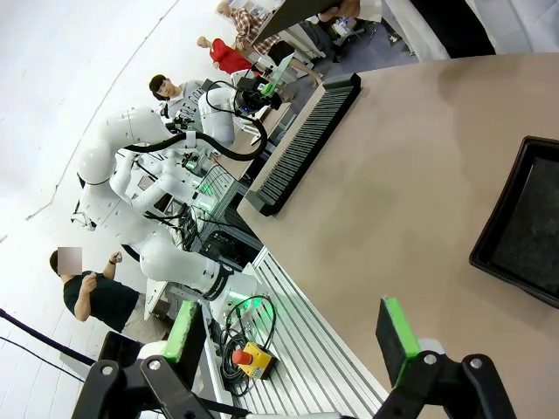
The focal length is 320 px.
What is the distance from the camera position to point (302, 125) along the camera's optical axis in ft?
3.255

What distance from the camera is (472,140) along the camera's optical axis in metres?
0.432

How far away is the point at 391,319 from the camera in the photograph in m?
0.111

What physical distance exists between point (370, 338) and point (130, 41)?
513.1 centimetres

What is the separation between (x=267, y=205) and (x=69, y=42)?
4.931 meters

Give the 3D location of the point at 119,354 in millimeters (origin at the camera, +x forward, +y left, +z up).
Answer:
(2415, 1475, -1274)

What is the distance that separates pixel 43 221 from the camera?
3807mm

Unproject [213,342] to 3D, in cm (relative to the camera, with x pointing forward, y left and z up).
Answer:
(103.7, 23.8, -45.1)

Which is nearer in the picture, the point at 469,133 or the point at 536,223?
the point at 536,223

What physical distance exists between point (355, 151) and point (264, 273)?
553 mm

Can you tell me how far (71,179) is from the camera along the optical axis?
4.383m

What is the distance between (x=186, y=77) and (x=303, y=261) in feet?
15.658

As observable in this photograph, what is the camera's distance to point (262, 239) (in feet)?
2.808

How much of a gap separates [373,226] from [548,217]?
30.5 cm

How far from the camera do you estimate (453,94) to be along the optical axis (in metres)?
0.510

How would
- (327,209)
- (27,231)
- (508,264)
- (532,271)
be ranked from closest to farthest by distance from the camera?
(532,271), (508,264), (327,209), (27,231)

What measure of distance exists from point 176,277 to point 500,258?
87.0 cm

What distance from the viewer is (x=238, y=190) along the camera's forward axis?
2.028m

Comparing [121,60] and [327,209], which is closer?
[327,209]

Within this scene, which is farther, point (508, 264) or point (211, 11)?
point (211, 11)

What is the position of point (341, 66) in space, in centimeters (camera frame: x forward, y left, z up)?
(349.1, -74.7, 181.4)

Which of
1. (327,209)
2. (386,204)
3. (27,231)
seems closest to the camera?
(386,204)

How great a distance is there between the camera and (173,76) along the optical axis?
14.563ft
